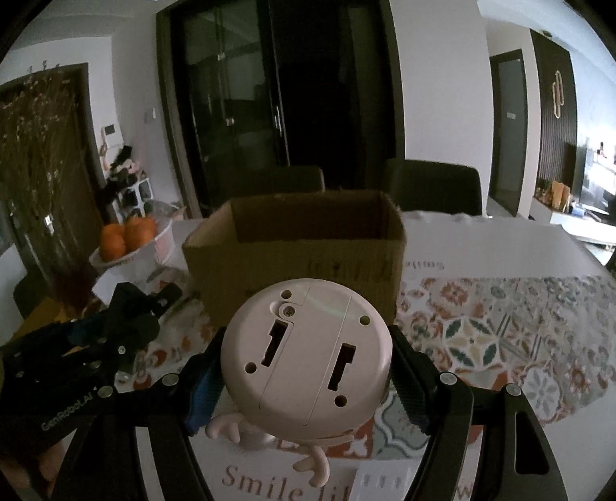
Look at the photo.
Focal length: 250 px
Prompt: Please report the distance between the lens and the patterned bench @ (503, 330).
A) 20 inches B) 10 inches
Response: B

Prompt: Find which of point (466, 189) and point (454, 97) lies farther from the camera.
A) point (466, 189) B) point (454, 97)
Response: B

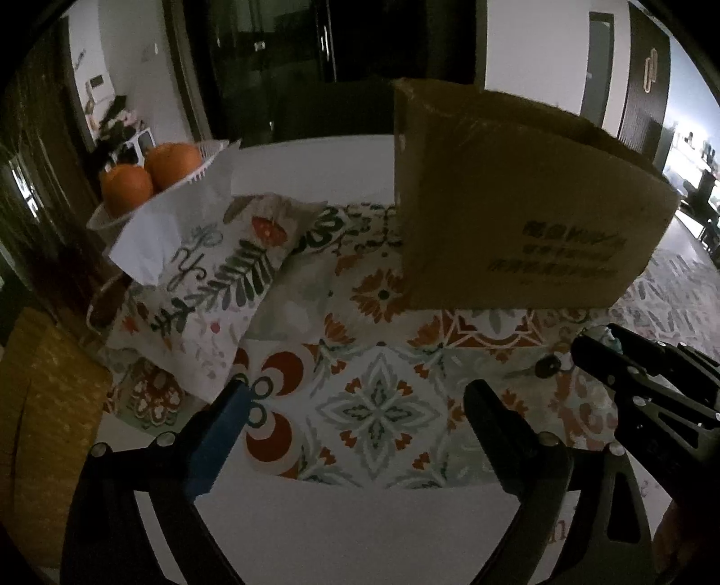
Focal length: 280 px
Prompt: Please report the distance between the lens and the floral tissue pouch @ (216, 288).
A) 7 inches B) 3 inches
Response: A

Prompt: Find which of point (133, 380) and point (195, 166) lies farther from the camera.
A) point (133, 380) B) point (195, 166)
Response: B

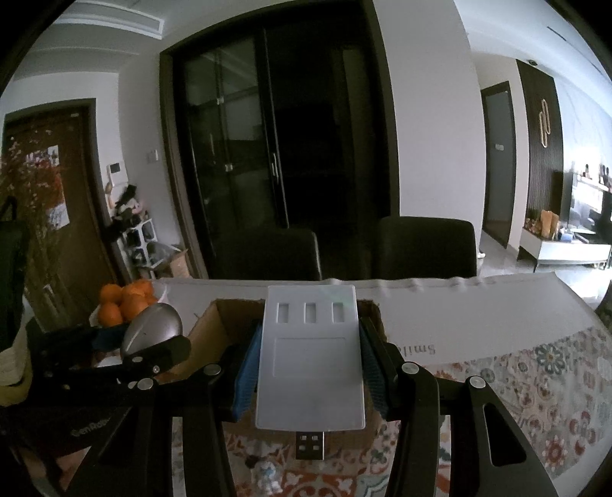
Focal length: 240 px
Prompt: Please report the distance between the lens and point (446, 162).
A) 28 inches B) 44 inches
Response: B

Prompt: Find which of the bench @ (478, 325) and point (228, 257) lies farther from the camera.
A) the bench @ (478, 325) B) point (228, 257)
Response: B

